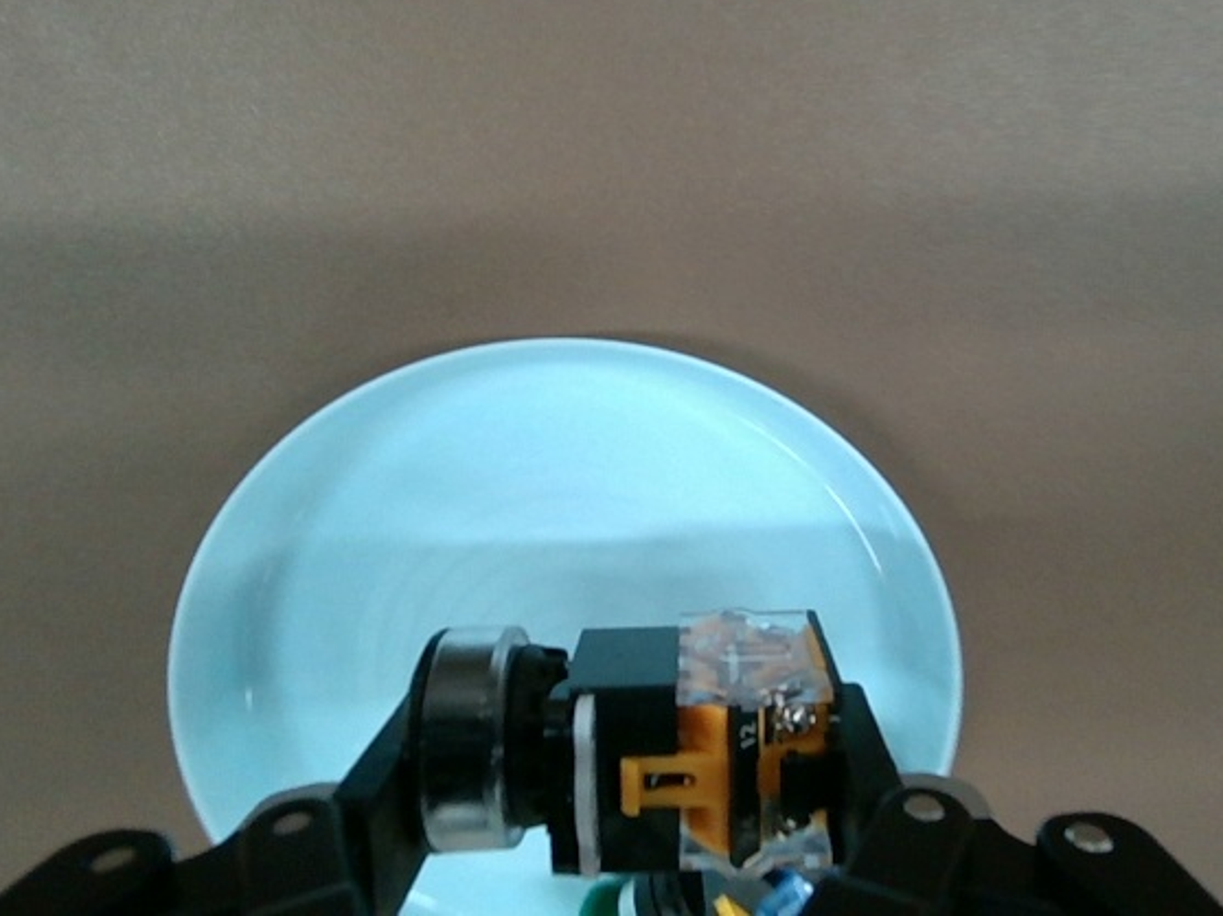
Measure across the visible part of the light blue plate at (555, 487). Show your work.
Real size ≈ 16.6 cm
Opposite edges: (178, 607), (922, 537)
Size in pixels = √((922 − 178)² + (607 − 537)²) = 747 px
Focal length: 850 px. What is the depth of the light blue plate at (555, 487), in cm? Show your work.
Depth = focal length × real size / size in pixels = 850 × 16.6 / 747 = 18.9 cm
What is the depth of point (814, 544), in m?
0.21
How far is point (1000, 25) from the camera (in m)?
0.18
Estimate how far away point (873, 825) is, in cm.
10.9
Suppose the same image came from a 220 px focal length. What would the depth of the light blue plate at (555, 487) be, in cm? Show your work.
Depth = focal length × real size / size in pixels = 220 × 16.6 / 747 = 4.9 cm
